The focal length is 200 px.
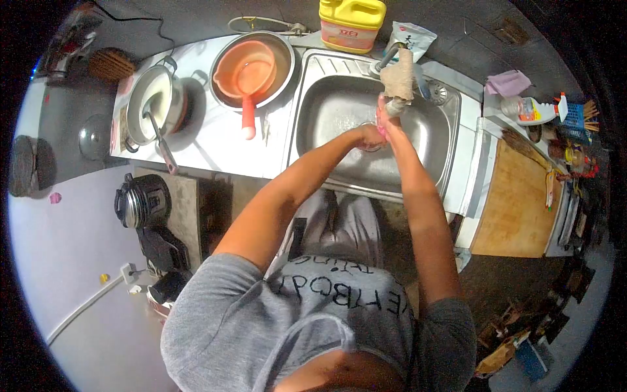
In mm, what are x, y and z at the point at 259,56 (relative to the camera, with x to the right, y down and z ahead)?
(-168, -416, 476)

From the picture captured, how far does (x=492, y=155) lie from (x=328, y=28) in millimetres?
672

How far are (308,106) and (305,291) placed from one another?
536 millimetres

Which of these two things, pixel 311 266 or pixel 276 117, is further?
pixel 276 117

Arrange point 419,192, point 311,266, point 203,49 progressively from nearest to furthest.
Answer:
point 311,266
point 419,192
point 203,49

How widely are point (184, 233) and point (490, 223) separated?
147.6 cm

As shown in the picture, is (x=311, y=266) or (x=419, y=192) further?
(x=419, y=192)

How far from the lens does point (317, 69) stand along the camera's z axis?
1.654ft

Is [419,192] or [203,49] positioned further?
[203,49]

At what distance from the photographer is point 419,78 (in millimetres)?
407

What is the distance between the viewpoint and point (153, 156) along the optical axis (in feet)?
1.99

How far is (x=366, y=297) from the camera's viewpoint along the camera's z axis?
231mm

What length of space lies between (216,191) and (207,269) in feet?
4.24

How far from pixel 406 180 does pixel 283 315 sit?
0.34m

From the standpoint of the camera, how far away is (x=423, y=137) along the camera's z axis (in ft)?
2.09

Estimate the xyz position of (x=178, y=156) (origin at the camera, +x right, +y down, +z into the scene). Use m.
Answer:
(-0.521, -0.151, 0.622)

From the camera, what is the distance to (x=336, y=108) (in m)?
0.68

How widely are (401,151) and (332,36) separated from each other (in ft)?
1.13

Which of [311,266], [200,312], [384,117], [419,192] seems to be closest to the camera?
[200,312]

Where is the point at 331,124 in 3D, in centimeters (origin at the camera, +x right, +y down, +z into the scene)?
(5.6, -25.5, 68.5)

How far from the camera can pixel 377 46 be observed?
42.1 cm

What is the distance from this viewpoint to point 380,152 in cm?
69.7

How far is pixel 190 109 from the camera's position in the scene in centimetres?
56.7
